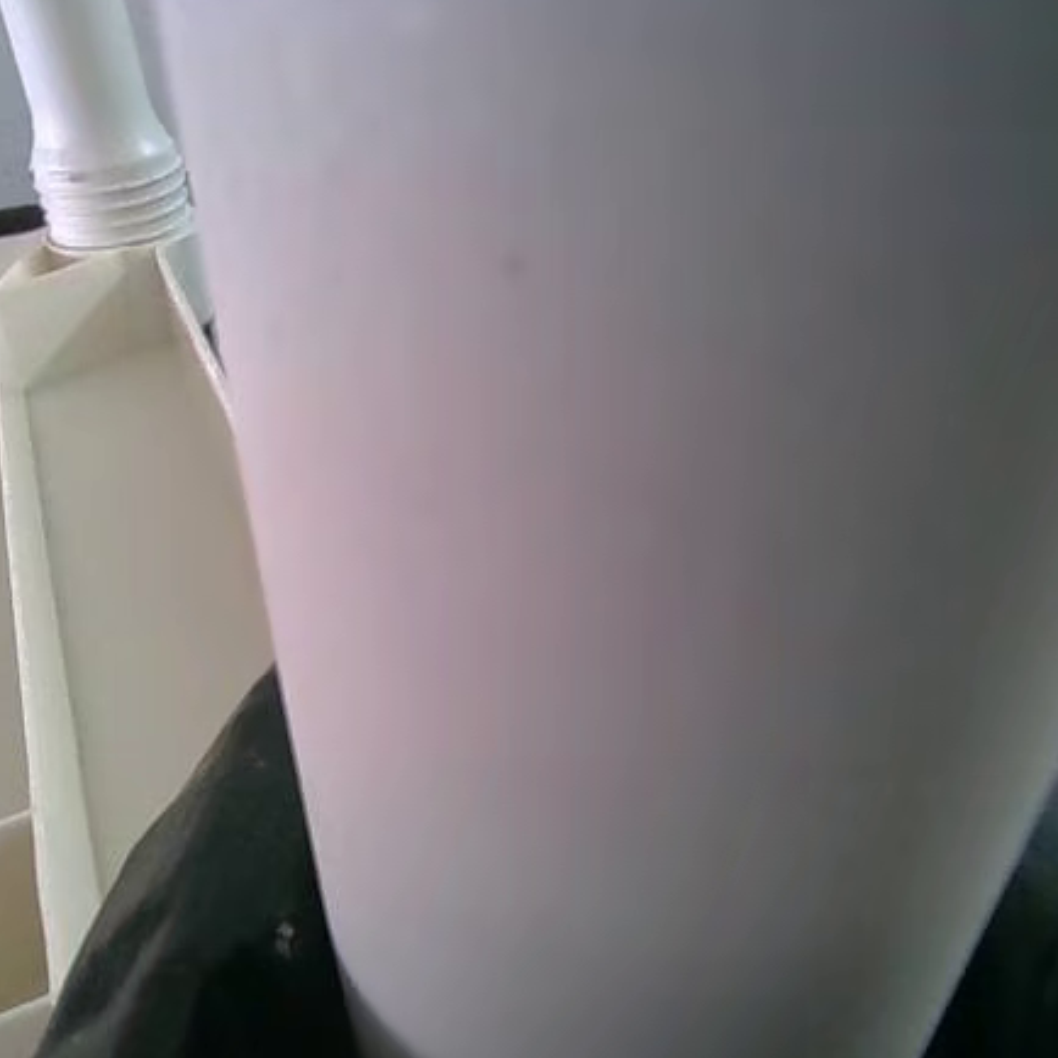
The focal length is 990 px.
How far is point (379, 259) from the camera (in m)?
0.045
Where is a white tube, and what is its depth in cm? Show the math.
Location: (110, 179)
Edge pixels: (33, 116), (148, 93)
Apparent size = sqrt((148 - 33)**2 + (116 - 93)**2) = 117 px
True size ~ 3.5 cm
Distance = focal length * true size / apparent size = 990 * 3.5 / 117 = 29.6 cm
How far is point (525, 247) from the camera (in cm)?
4.3
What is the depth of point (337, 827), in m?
0.056
